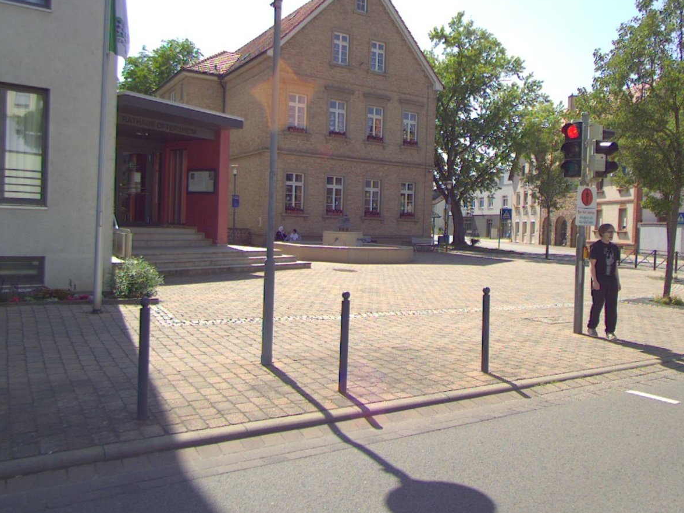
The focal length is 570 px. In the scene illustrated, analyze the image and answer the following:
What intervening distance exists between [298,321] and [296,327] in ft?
1.41

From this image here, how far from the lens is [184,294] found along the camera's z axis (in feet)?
33.4

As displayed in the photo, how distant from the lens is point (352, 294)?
1149 centimetres

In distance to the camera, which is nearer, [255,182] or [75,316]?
[75,316]

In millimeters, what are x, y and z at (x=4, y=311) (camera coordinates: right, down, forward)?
(-4563, 713, 7827)

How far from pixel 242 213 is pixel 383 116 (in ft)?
32.3

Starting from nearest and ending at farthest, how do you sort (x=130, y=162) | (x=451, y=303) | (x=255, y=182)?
(x=451, y=303)
(x=130, y=162)
(x=255, y=182)

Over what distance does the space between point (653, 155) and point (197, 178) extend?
12.7 m

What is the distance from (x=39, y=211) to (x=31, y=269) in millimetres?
1230

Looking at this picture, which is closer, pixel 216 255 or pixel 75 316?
pixel 75 316

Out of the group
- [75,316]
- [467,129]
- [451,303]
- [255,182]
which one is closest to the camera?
[75,316]

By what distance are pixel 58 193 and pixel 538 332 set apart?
8.25 m

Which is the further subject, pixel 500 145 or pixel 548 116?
pixel 500 145

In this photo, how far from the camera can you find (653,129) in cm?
1329

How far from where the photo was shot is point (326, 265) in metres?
17.3

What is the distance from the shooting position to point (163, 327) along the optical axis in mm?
7587

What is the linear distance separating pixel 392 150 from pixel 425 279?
19692mm

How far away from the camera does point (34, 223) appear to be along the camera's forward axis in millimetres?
9807

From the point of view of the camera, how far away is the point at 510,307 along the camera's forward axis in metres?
10.8

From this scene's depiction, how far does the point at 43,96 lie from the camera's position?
9.72 m

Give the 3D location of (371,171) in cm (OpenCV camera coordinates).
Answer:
(171, -475, 3309)

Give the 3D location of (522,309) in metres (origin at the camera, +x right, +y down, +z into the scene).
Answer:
(3.34, 0.94, 10.62)

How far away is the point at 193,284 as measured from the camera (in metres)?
11.6
